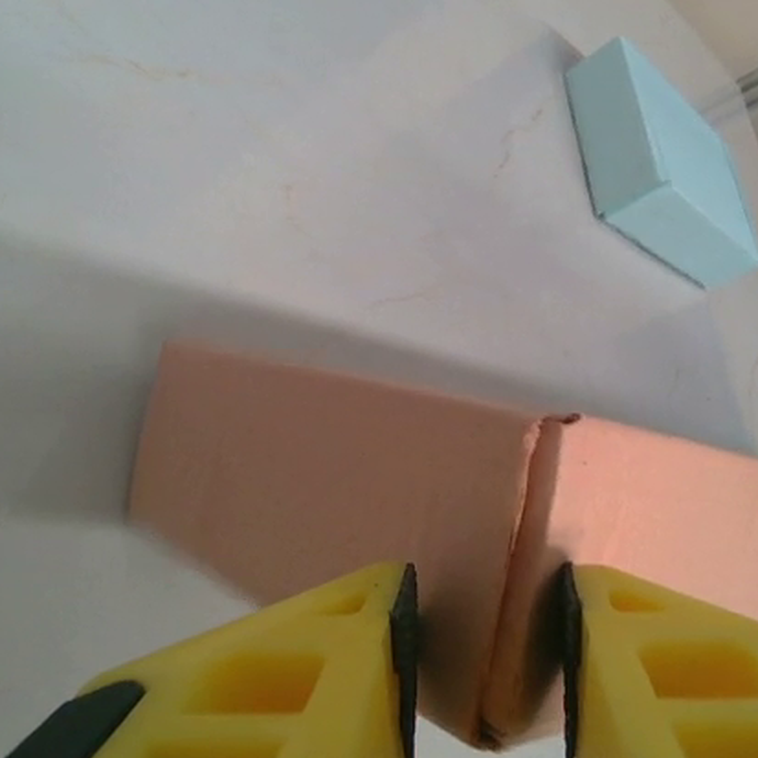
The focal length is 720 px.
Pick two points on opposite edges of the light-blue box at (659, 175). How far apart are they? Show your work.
True size ≈ 17.4 cm
Opposite edges: (566, 76), (748, 270)
Size in pixels = √((748 - 566)² + (270 - 76)²) = 266 px
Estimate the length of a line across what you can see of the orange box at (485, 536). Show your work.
True size ≈ 3.9 cm
Opposite edges: (449, 729), (509, 409)
Size in pixels = √((509 - 449)² + (729 - 409)²) = 326 px
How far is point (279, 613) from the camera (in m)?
0.08
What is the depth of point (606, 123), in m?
0.40
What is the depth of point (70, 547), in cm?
14.2
